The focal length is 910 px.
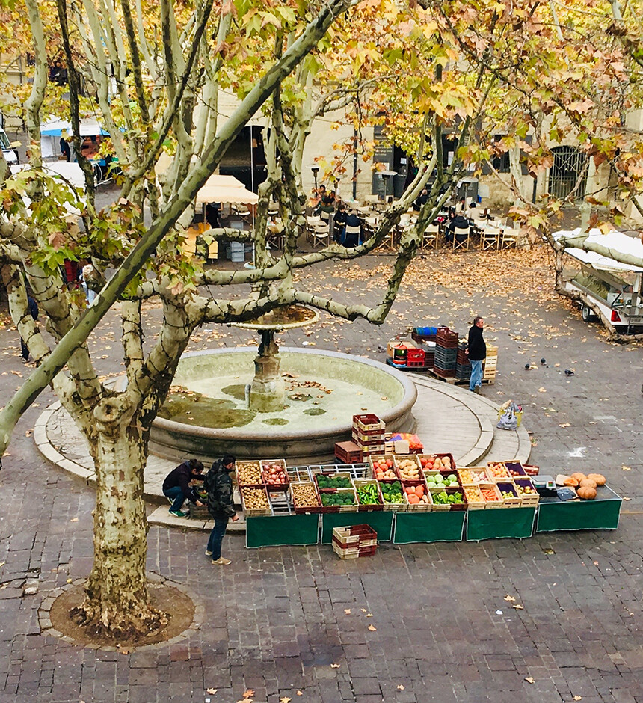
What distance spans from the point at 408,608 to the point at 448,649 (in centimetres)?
84

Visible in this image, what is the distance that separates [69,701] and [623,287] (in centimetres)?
1700

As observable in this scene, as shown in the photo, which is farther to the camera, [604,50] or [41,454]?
[41,454]

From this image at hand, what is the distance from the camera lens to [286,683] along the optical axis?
28.1ft

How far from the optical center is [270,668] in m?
8.80

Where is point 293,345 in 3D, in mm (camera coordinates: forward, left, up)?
(20078, 620, 141)

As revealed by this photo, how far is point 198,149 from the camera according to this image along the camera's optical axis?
378 inches

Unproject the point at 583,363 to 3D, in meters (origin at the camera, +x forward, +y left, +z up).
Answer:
(19.12, -5.52, -0.24)

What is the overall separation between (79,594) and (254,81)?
6509mm

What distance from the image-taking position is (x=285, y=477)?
11.6 metres

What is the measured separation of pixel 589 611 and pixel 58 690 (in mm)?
5626

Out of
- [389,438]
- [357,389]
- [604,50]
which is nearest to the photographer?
[604,50]

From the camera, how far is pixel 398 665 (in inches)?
350

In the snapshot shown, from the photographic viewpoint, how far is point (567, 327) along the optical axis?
2198 centimetres

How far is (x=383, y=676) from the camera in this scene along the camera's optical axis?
8.72 m

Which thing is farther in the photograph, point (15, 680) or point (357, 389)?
point (357, 389)

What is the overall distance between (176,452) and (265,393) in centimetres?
223

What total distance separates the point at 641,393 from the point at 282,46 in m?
10.4

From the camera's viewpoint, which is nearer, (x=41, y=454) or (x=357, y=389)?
(x=41, y=454)

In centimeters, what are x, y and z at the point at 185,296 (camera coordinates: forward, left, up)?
(888, 133, 54)

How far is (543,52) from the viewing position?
9477 mm

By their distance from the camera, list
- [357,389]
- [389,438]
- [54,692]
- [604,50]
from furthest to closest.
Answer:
[357,389] > [389,438] > [604,50] > [54,692]

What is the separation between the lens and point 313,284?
25.7 meters
